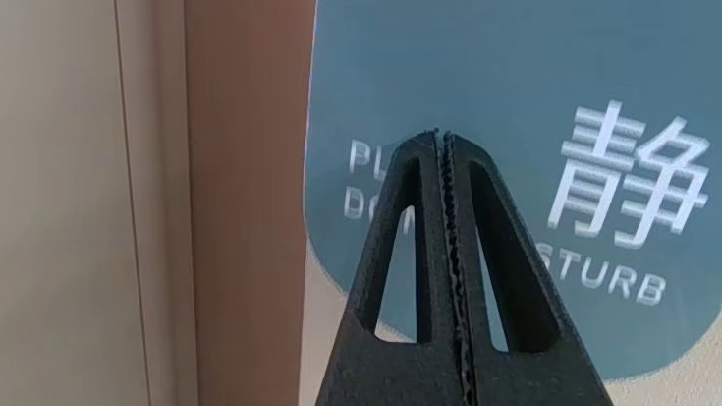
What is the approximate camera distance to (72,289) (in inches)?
21.31

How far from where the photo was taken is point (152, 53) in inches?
19.54

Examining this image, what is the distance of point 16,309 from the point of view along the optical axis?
0.507 meters

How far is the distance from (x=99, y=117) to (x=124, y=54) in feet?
0.169

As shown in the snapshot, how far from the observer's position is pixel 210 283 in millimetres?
714

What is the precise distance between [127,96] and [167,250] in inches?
6.92

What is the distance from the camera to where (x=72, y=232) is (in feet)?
1.692

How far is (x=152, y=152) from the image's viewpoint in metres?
0.541

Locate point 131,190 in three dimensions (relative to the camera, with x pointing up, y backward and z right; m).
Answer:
(0.011, -0.542, -0.194)

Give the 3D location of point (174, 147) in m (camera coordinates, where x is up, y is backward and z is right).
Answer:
(0.050, -0.574, -0.167)

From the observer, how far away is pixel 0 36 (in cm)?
40.3

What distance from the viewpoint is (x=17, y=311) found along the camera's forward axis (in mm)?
509

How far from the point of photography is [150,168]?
0.546 m

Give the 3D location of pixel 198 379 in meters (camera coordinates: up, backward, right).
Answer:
(-0.220, -0.799, -0.201)
